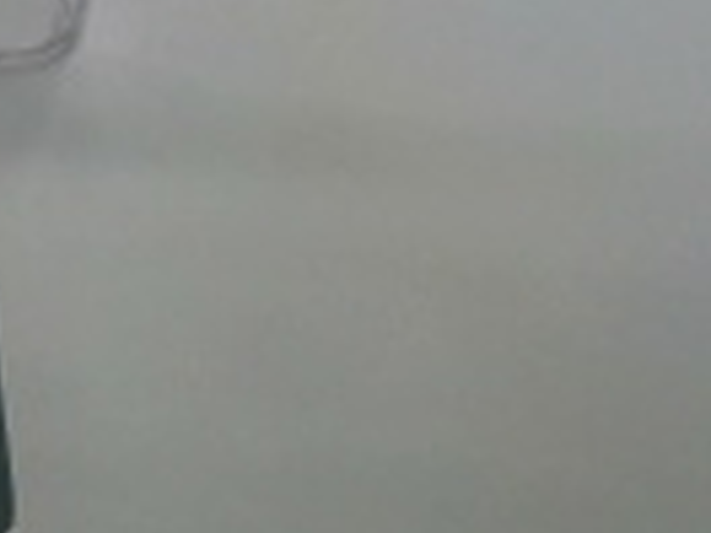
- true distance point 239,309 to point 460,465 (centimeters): 4.1
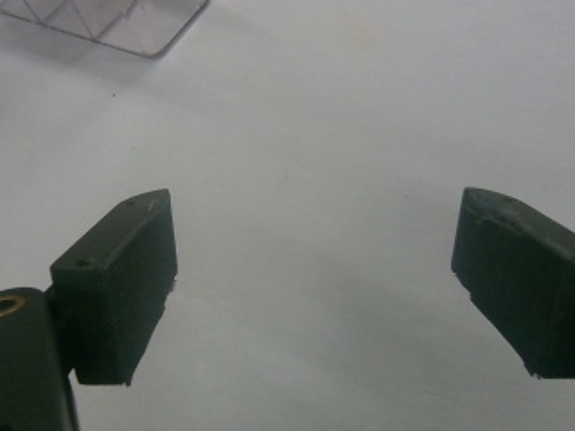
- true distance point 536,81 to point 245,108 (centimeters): 13.7
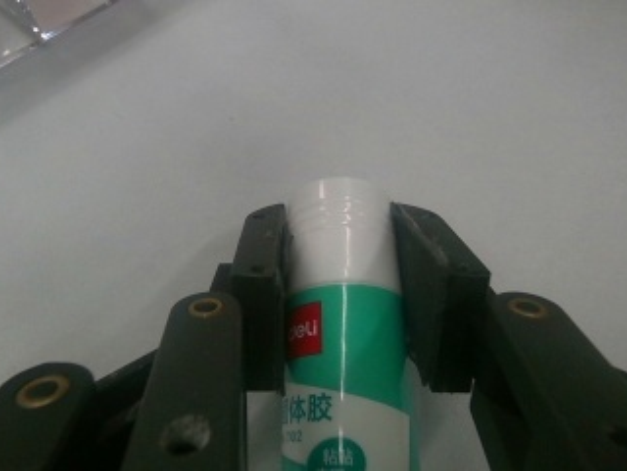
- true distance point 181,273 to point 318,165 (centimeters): 5.1
